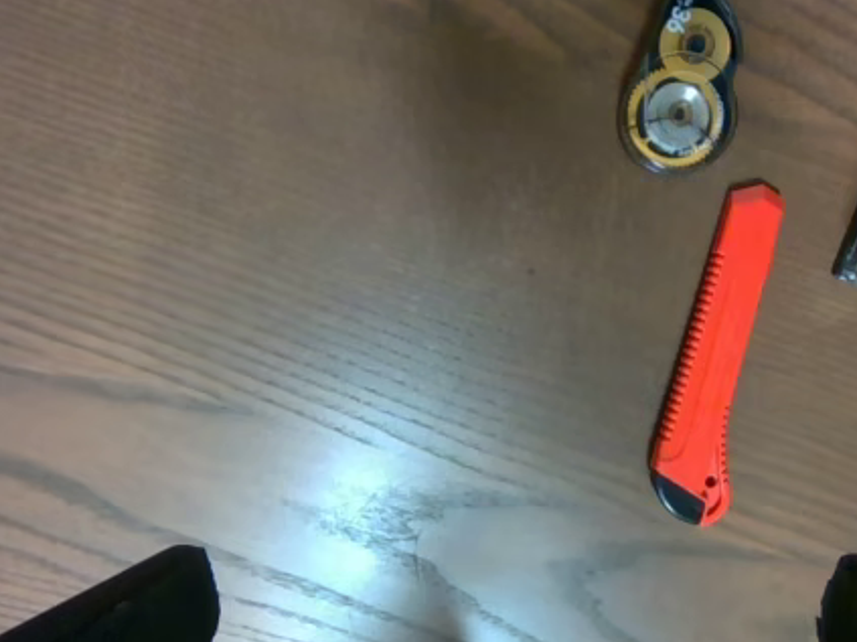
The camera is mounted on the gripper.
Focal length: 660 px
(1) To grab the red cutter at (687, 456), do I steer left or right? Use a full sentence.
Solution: The red cutter at (687, 456) is positioned to the gripper's right.
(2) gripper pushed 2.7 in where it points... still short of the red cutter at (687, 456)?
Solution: Yes.
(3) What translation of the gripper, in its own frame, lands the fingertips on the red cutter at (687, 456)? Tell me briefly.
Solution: Go 3.0 in right, 3.6 in down and 6.5 in forward.
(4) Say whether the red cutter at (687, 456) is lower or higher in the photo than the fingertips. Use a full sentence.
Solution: In the photo, the red cutter at (687, 456) appears higher than the fingertips.
